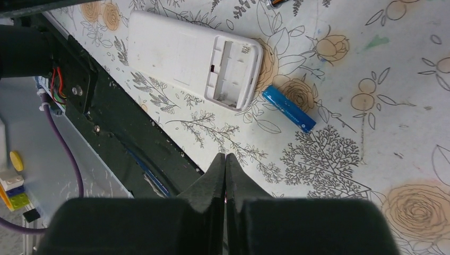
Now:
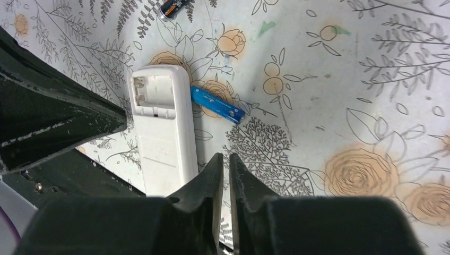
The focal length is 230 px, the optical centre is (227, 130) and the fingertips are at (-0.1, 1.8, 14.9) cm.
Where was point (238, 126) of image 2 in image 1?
[310, 129]
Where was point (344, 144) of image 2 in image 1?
[418, 177]
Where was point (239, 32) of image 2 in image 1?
[344, 39]
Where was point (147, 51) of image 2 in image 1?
[237, 33]
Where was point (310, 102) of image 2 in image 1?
[397, 128]
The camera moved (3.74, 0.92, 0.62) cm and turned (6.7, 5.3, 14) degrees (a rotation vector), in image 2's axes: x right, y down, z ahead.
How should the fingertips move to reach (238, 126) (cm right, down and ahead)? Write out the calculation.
Match in image 1: (310, 129)
Lens distortion: small
Without the rotation = (310, 129) rotated by (-6.7, -5.3, -14) degrees = (288, 138)
Shift in x = 288 - 238 = 50 px
Pixels from centre = 288 - 227 = 61 px
Depth = (focal length * move right - pixels from centre * move ahead) / shift = (230 * 3.74 - 61 * 0.62) / 50 = (860.2 - 37.82) / 50 = 822.38 / 50 = 16.4 cm
Right of the camera = (x - centre x) * depth / focal length = (238 - 227) * 16.4 / 230 = 0.8 cm
Down from the camera = (y - centre y) * depth / focal length = (126 - 130) * 16.4 / 230 = -0.3 cm
Offset = (right, down, depth) - fingertips = (0.8, -0.3, 16.4) - (-0.1, 1.8, 14.9) = (0.9, -2.1, 1.5) cm
Between the fingers? no
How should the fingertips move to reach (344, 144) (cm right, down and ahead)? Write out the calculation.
Match in image 1: (418, 177)
Lens distortion: small
Without the rotation = (418, 177) rotated by (-6.7, -5.3, -14) degrees = (396, 158)
Shift in x = 396 - 344 = 52 px
Pixels from centre = 396 - 227 = 169 px
Depth = (focal length * move right - pixels from centre * move ahead) / shift = (230 * 3.74 - 169 * 0.62) / 52 = (860.2 - 104.78) / 52 = 755.42 / 52 = 14.5 cm
Right of the camera = (x - centre x) * depth / focal length = (344 - 227) * 14.5 / 230 = 7.4 cm
Down from the camera = (y - centre y) * depth / focal length = (144 - 130) * 14.5 / 230 = 0.9 cm
Offset = (right, down, depth) - fingertips = (7.4, 0.9, 14.5) - (-0.1, 1.8, 14.9) = (7.5, -0.9, -0.4) cm
Between the fingers? no
